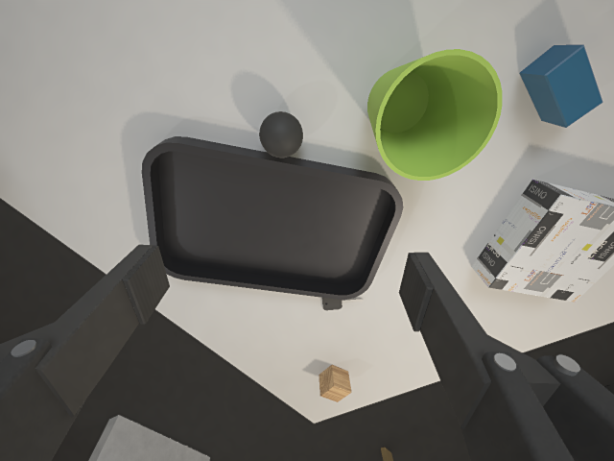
Operator: I'm trying to tell which is farther from the camera, the cube at 334,383 or the box at 551,243.
Robot: cube
Operator: Tell me if the ball at 281,134 is beyond 10 cm from the camera. Write 1 for yes and 0 for no.
Robot: 1
Operator: Distance of the block at 562,84 from the lens in centimetres? Leave out the unit.
Robot: 22.9
Operator: Distance, the box at 551,243 to the cube at 334,383 in centimetres? Leave out the unit.
Robot: 35.4
Operator: which one closer to camera, the key at 337,303 or the cup at 435,113?
Robot: cup
Operator: i need the depth for the surface at 396,234
Give it in centimetres. Leave out the unit.
Robot: 34.2
Operator: is the surface at 282,283 further away than 20 cm from cam
Write 1 for yes and 0 for no.
Robot: 1
Operator: From this vantage point, how far off is the tray at 267,219 in centimetres? Leave out the unit.
Robot: 32.2
